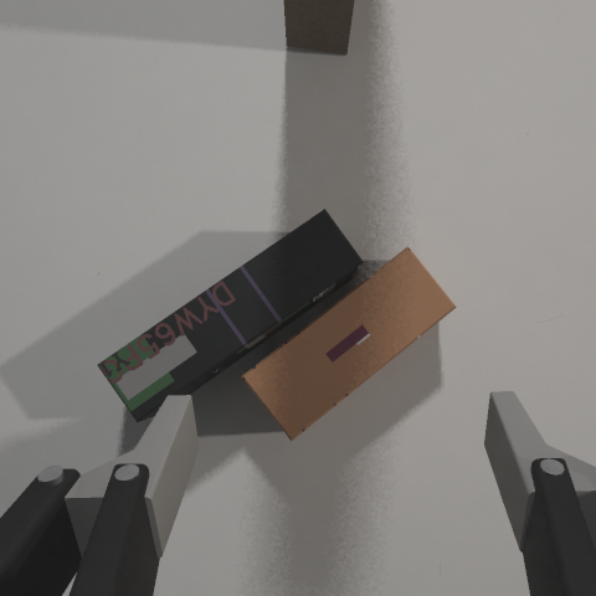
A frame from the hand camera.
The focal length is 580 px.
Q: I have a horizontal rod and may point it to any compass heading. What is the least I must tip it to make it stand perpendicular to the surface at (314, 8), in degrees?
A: 0
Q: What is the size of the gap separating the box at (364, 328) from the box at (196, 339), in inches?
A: 0.2
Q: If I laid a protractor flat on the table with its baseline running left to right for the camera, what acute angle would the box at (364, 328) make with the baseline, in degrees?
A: 38
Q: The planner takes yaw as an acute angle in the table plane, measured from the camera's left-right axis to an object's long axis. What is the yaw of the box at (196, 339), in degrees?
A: 35
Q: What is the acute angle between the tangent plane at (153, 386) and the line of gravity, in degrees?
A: 90
